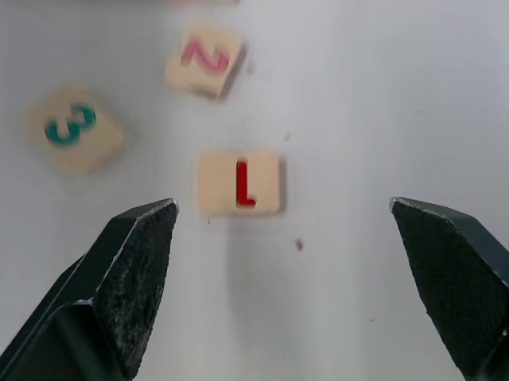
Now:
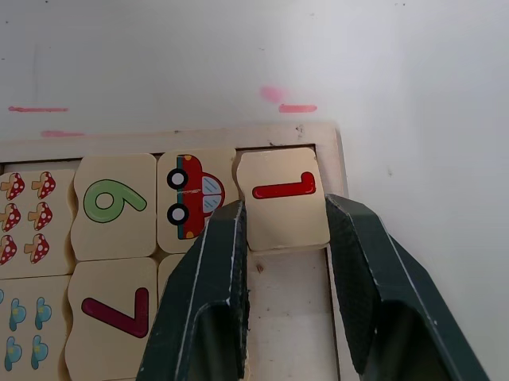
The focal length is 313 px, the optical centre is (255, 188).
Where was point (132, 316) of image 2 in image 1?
out of view
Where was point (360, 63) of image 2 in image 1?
out of view
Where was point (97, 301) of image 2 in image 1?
out of view
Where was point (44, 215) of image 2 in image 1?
out of view
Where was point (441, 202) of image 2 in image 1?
out of view
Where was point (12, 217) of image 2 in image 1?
out of view
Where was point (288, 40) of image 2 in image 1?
out of view
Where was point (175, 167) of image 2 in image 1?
out of view
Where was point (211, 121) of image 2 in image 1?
out of view
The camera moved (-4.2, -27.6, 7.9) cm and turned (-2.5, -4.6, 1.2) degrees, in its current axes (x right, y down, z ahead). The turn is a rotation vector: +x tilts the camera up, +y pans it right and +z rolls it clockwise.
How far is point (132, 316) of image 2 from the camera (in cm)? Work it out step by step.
Match in image 1: out of view, so can't triangulate
Depth: about 9.8 cm
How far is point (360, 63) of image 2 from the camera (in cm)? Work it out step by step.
Match in image 1: out of view, so can't triangulate
Depth: about 12.5 cm
